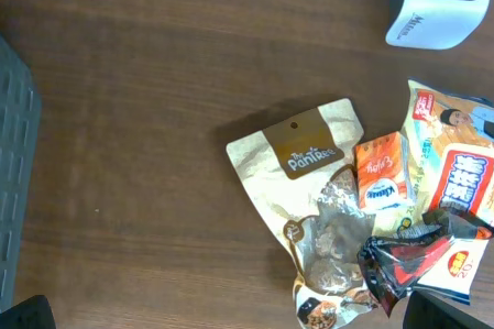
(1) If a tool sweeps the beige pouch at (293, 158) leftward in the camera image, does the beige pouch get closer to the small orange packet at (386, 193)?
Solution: No
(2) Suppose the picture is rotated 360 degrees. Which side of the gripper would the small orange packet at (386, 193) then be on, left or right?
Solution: Right
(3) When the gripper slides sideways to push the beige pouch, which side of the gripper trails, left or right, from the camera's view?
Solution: Left
